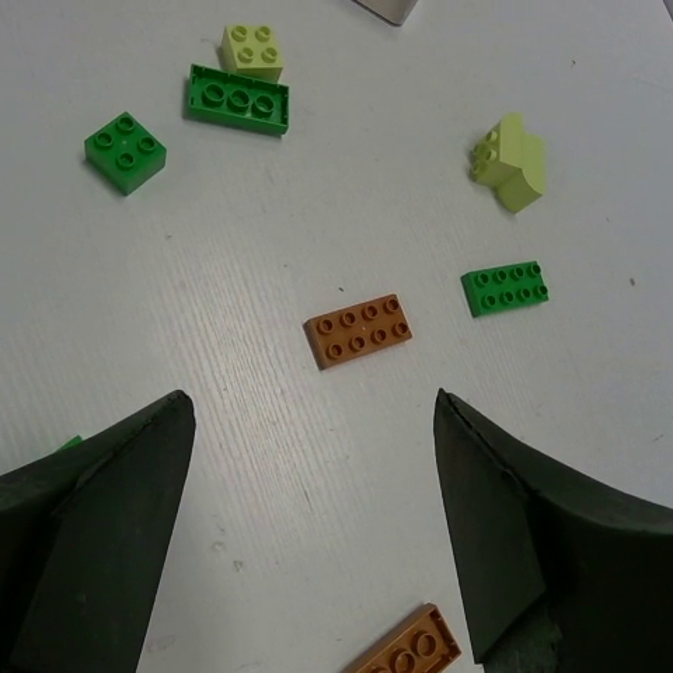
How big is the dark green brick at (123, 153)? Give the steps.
Actual size: about 3.5 cm
Edges: (103, 174), (147, 131)
Size in pixels = sqrt((147 - 103)^2 + (174 - 131)^2) = 62 px
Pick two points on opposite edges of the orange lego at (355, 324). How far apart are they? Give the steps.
Actual size: about 3.0 cm
Edges: (350, 308), (366, 354)
Size in pixels = sqrt((366 - 350)^2 + (354 - 308)^2) = 49 px
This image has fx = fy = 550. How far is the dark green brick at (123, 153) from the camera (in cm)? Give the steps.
Depth = focal length * actual size / size in pixels = 550 * 3.5 / 62 = 31.0 cm
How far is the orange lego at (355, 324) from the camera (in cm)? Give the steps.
Depth = focal length * actual size / size in pixels = 550 * 3.0 / 49 = 33.7 cm
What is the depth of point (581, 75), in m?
0.489
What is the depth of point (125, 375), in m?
0.298
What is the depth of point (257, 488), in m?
0.308
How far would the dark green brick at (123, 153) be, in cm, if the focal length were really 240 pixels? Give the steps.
Depth = focal length * actual size / size in pixels = 240 * 3.5 / 62 = 13.5 cm
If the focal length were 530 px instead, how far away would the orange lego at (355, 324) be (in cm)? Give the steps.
Depth = focal length * actual size / size in pixels = 530 * 3.0 / 49 = 32.4 cm
